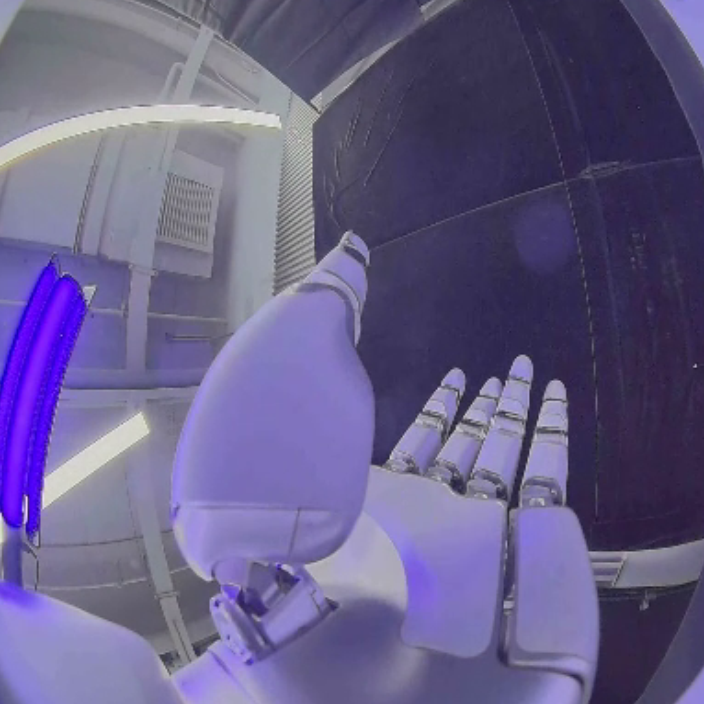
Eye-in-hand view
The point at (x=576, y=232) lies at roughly 401 mm from the camera.
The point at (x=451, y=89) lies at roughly 587 mm from the camera.
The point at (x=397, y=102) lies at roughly 762 mm from the camera.
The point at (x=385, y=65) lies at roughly 781 mm from the camera.
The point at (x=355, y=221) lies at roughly 998 mm from the camera.
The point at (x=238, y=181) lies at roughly 2031 mm from the camera.
